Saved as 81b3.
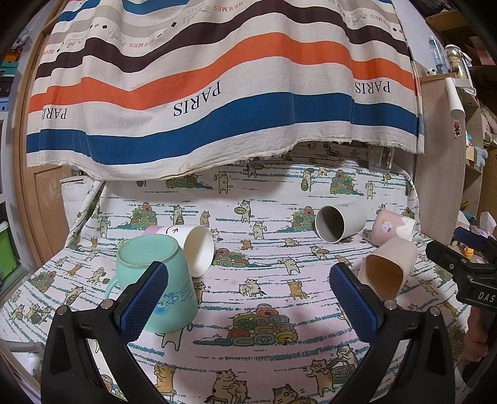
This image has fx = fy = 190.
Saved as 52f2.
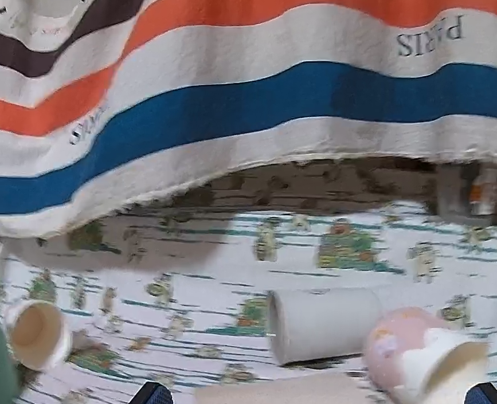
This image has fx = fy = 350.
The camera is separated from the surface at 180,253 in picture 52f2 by 470 mm.
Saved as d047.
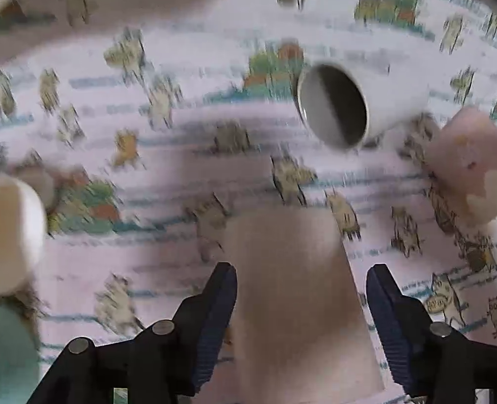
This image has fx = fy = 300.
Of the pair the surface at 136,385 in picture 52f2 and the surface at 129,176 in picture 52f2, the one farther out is the surface at 129,176 in picture 52f2.
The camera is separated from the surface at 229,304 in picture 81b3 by 220 mm.
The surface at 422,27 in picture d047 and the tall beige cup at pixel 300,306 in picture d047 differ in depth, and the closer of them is the tall beige cup at pixel 300,306 in picture d047.
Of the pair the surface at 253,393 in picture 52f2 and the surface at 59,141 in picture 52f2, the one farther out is the surface at 59,141 in picture 52f2.
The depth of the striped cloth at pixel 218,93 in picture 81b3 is 310 mm.
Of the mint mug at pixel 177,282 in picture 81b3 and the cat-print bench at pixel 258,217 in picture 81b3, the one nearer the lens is the mint mug.
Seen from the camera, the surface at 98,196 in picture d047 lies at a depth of 221 mm.
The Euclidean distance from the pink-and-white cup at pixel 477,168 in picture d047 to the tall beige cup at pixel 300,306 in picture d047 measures 199 mm.
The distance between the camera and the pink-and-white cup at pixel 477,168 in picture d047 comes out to 200 mm.
